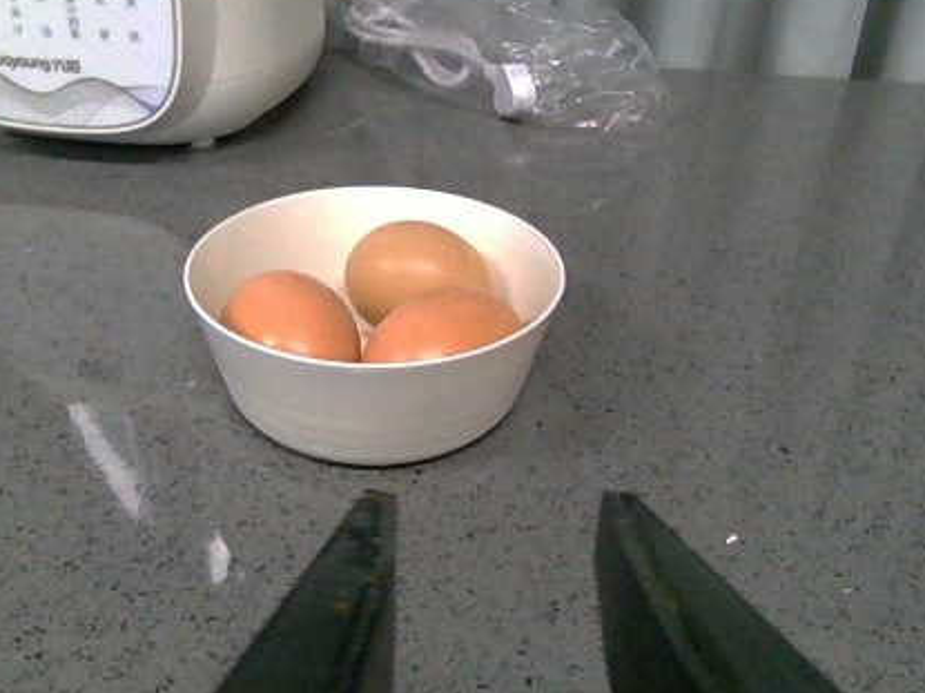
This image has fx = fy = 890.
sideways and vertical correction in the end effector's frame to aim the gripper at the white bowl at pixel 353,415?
24 mm left; 78 mm down
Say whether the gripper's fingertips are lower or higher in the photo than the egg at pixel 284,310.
lower
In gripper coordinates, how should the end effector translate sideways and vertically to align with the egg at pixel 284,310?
46 mm left; 63 mm down
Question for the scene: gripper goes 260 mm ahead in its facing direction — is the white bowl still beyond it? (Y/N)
N
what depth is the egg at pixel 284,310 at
about 268 mm
